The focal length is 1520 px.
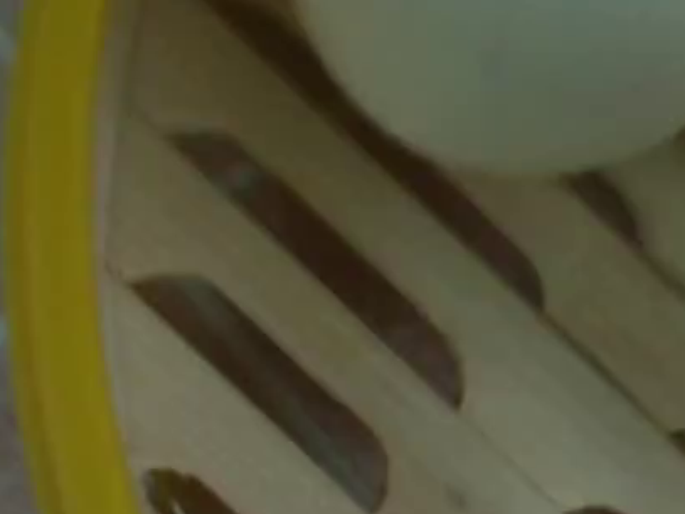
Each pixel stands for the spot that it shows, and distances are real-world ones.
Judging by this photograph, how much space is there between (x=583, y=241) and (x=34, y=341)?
7.0 cm

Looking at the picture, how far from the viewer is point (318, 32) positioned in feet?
0.57

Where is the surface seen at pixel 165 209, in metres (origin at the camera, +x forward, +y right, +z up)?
(0.185, -0.020, 0.005)

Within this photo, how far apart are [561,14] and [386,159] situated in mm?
31

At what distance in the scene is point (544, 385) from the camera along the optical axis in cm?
18.4

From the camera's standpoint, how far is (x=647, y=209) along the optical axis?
190 mm

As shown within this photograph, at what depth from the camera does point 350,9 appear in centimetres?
17.1

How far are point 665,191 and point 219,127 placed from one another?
0.181ft

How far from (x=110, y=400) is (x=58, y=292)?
11 millimetres

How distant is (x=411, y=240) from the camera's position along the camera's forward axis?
187mm

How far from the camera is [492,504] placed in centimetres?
18.0

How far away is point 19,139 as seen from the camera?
0.508ft

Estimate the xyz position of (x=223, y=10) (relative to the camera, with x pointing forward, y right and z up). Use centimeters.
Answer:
(19.2, -1.4, 3.0)

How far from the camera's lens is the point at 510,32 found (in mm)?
169

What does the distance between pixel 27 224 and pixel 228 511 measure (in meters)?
0.04

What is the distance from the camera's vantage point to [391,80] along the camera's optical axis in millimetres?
172

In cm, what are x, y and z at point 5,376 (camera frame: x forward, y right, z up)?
(21.7, -4.4, -1.6)
